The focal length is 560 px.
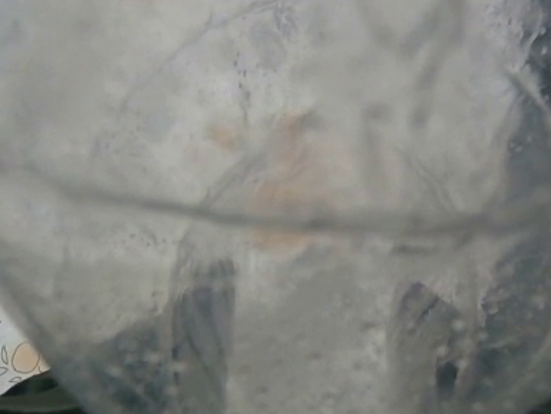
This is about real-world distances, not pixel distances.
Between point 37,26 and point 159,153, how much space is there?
0.08m

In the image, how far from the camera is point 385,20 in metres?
0.26

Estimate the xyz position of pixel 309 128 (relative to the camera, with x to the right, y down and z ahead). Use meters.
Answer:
(0.016, -0.035, 0.252)

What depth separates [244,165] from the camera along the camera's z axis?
0.25 m

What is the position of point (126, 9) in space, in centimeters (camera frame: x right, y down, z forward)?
(-6.8, -9.1, 26.4)

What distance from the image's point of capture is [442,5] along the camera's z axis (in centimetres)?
26.0

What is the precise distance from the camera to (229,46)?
0.26 metres

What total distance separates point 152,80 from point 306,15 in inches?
3.01

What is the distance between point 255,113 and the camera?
0.833ft

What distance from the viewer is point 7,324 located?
9.59 inches

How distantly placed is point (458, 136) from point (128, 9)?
0.537 ft

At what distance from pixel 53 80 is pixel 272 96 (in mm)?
98

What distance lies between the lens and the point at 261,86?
25.6 cm

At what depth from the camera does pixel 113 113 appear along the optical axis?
0.25 metres

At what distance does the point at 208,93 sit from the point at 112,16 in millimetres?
58

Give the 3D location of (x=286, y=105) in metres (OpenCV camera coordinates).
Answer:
(0.006, -0.046, 0.254)

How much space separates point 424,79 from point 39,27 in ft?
0.58

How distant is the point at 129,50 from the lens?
0.26 meters
